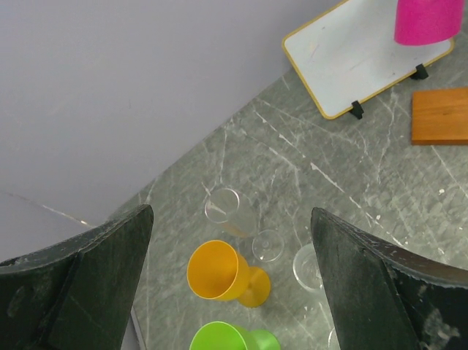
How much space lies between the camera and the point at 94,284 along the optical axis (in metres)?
0.09

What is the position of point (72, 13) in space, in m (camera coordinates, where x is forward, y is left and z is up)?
(0.475, 0.270, 0.275)

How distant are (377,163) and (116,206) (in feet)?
2.16

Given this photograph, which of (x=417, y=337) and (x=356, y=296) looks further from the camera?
(x=356, y=296)

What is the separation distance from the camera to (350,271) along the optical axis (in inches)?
3.86

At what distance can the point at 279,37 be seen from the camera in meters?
0.70

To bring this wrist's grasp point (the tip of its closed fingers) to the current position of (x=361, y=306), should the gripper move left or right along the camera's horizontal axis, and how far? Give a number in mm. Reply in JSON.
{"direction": "right", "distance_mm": 39}

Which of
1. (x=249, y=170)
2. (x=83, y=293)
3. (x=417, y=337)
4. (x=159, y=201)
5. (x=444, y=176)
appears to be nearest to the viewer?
(x=417, y=337)

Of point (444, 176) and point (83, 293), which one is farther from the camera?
point (444, 176)

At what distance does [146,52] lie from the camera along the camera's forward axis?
0.57 metres

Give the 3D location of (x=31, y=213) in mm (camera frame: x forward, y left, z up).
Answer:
(622, 443, -80)

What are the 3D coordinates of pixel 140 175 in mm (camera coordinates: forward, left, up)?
(766, 248, 4)

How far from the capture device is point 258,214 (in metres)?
0.61

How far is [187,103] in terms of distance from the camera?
69.7cm

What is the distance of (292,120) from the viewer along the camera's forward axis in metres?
0.69

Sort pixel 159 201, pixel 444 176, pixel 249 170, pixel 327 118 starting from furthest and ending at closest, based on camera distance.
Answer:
pixel 159 201 → pixel 249 170 → pixel 327 118 → pixel 444 176

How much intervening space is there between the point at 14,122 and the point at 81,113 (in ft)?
0.38

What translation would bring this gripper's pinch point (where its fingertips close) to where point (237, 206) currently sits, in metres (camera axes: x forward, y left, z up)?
(0.280, -0.005, -0.025)

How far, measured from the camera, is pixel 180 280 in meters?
0.61

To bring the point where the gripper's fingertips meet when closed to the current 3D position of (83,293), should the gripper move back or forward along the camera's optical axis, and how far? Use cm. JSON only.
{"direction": "back", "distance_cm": 6.6}

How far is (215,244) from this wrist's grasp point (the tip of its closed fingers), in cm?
30.1

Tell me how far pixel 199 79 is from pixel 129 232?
60.9cm

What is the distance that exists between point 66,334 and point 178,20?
23.82 inches

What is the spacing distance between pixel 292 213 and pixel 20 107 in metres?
0.56

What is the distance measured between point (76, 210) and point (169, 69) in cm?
43.2

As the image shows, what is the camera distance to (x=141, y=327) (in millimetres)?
596

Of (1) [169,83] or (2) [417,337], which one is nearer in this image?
(2) [417,337]
